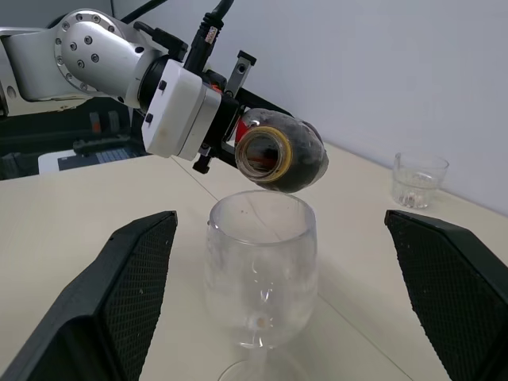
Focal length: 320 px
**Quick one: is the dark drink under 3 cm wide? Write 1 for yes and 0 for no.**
0

